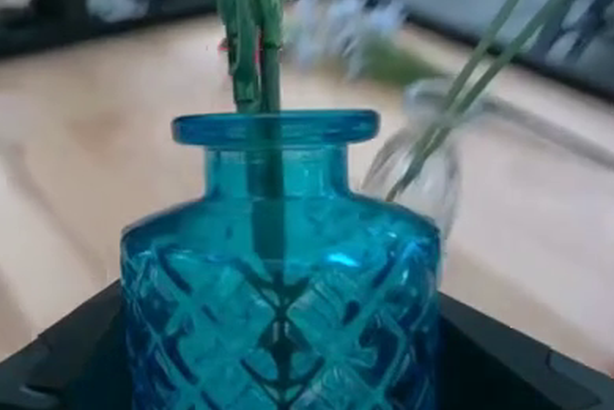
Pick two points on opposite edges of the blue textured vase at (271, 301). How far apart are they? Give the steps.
Real span ≈ 4.7 cm
Edges: (126, 301), (435, 301)
Span in pixels = 435 − 126 = 309 px
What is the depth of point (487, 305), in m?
0.282
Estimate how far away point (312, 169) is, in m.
0.079
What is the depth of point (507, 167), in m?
0.393
